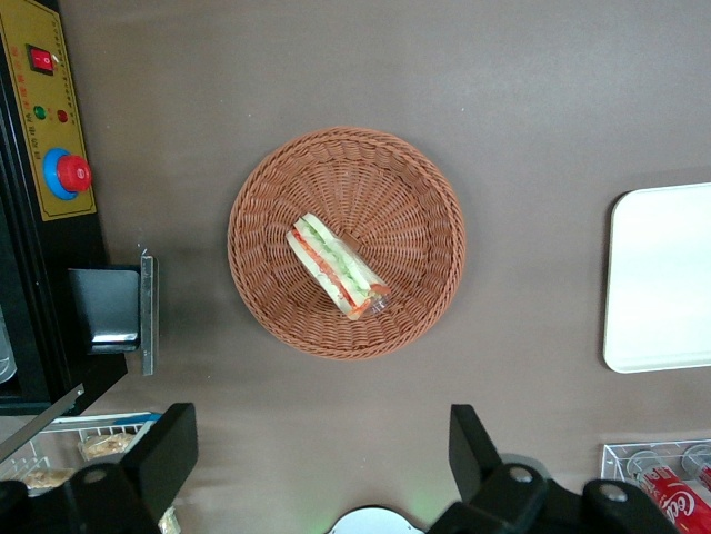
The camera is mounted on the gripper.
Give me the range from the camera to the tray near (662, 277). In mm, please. 590mm
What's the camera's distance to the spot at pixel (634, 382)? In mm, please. 638mm
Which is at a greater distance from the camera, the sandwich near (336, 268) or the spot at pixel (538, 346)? the spot at pixel (538, 346)
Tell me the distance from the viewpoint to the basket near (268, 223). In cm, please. 56.5cm
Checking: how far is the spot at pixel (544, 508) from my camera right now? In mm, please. 97mm
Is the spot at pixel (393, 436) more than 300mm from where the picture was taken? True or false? true
